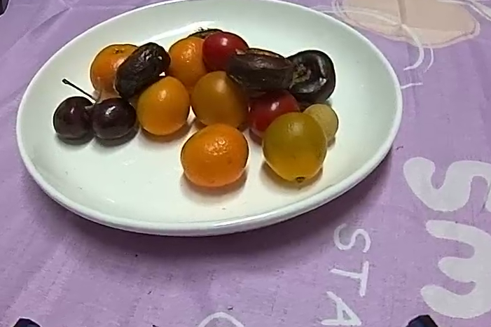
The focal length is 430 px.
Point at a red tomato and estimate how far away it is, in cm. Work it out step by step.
Pixel: (274, 103)
Edge pixels: (249, 123), (291, 95)
Size in pixels = √((291 - 249)² + (123 - 95)²) = 50 px
True size ≈ 3.1 cm
Depth = focal length × true size / size in pixels = 430 × 3.1 / 50 = 26.7 cm
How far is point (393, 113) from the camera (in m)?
0.241
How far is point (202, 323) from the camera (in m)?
0.199
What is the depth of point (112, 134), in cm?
26.7
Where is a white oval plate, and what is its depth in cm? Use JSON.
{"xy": [129, 186], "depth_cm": 25.0}
